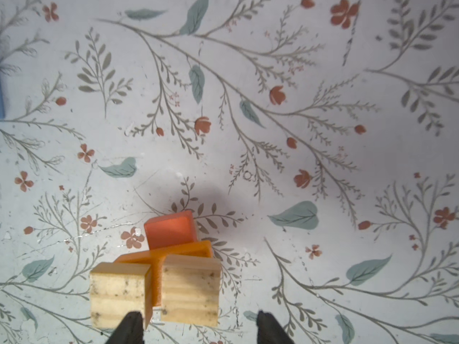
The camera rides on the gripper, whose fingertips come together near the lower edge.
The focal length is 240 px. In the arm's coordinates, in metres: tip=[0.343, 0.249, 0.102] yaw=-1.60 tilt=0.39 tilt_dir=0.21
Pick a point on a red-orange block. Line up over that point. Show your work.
Red-orange block: pixel (170, 228)
Going straight down, the gripper lands at: (202, 292)
Offset right in the image ≈ -0.022 m
Offset up in the image ≈ 0.023 m
Image right, in the arm's axes = (cos(yaw), sin(yaw)) = (cos(-1.60), sin(-1.60)) = (-0.029, -1.000)
Image up, in the arm's axes = (-sin(yaw), cos(yaw)) = (1.000, -0.029)
Move = offset right * image right + offset up * image up = -0.022 * (-0.029, -1.000) + 0.023 * (1.000, -0.029) = (0.024, 0.021) m
Target = tip + move = (0.343, 0.249) + (0.024, 0.021) = (0.367, 0.270) m
Length of the move = sqrt(0.024^2 + 0.021^2) = 0.032 m
Lined up before the move (within 0.02 m)? 0.032 >= 0.02, so no
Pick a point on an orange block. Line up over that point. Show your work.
Orange block: pixel (152, 278)
Going straight down, the gripper lands at: (202, 292)
Offset right in the image ≈ -0.029 m
Offset up in the image ≈ 0.001 m
Image right, in the arm's axes = (cos(yaw), sin(yaw)) = (cos(-1.60), sin(-1.60)) = (-0.029, -1.000)
Image up, in the arm's axes = (-sin(yaw), cos(yaw)) = (1.000, -0.029)
Move = offset right * image right + offset up * image up = -0.029 * (-0.029, -1.000) + 0.001 * (1.000, -0.029) = (0.002, 0.029) m
Target = tip + move = (0.343, 0.249) + (0.002, 0.029) = (0.345, 0.278) m
Length of the move = sqrt(0.002^2 + 0.029^2) = 0.029 m
Lined up before the move (within 0.02 m)? 0.029 >= 0.02, so no
